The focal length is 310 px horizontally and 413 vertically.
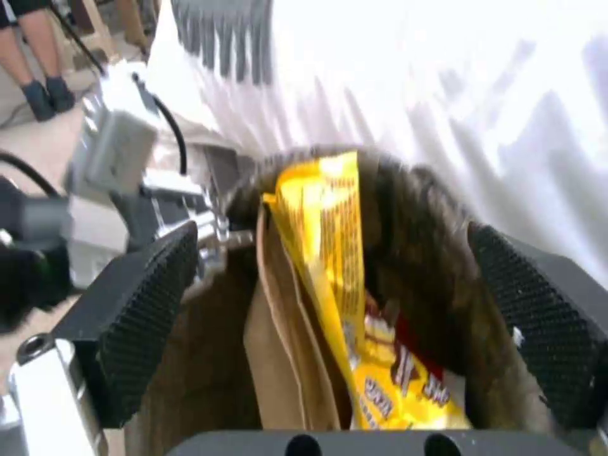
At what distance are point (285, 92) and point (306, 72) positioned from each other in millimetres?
63

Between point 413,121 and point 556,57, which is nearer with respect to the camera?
point 556,57

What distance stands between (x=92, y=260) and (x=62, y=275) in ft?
0.060

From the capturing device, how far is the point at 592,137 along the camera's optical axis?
227mm

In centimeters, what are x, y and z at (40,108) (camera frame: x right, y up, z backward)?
(-146.7, 50.2, -170.8)

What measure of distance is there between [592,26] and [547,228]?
0.383ft

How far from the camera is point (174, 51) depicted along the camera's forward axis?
0.865m

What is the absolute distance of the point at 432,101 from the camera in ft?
1.066

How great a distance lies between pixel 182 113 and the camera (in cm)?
91.6

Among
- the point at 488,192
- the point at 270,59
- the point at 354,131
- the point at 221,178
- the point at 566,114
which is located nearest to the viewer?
the point at 566,114

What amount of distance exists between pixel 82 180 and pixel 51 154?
1.711 meters

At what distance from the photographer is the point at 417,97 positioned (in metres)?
0.337

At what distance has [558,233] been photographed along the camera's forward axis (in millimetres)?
255

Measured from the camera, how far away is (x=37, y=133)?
165.2cm

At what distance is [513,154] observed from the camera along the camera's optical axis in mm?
271

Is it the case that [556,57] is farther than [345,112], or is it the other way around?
[345,112]

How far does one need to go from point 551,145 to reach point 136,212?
0.320 m

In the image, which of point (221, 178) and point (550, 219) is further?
point (221, 178)

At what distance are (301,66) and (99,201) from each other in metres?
0.351

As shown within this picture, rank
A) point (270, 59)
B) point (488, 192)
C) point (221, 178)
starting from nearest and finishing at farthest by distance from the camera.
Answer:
point (488, 192) < point (270, 59) < point (221, 178)

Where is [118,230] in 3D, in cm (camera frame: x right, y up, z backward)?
(-11.9, -0.1, -19.8)

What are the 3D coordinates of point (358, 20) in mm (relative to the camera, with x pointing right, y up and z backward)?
(67, 192, -379)

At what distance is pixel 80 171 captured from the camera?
18.1cm
